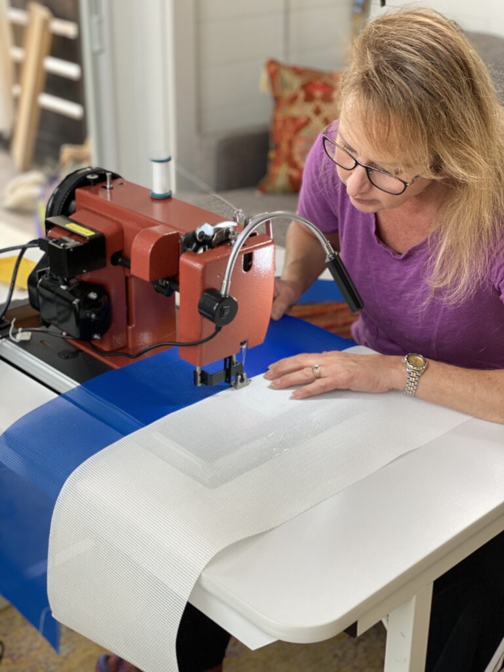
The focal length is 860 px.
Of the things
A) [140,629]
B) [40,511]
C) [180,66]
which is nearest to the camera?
[140,629]

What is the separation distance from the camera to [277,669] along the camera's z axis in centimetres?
187

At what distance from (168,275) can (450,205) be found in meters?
0.47

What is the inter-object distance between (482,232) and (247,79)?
2540 mm

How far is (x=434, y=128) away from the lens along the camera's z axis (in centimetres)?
125

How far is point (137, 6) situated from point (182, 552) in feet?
9.49

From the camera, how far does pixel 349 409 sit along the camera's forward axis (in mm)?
1362

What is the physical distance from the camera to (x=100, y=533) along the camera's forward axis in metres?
1.14

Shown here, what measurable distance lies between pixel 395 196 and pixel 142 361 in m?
0.50

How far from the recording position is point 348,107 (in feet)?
4.26

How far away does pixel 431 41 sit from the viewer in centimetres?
126

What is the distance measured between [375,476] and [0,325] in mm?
757

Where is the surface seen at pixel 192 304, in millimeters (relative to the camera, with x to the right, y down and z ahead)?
(-86, -46, 1252)

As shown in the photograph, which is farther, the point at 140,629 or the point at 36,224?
the point at 36,224

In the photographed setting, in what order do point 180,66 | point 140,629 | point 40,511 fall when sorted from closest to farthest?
point 140,629 → point 40,511 → point 180,66

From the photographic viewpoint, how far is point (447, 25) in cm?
130

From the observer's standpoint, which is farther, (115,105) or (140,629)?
(115,105)

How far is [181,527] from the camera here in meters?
1.09

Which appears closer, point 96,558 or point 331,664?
point 96,558

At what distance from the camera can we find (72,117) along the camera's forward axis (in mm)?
4273

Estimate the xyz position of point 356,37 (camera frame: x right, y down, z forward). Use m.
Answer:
(0.17, -0.48, 1.38)

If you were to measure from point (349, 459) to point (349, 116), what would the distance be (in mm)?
509

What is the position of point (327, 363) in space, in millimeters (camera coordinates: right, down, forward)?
(123, 46, 1414)
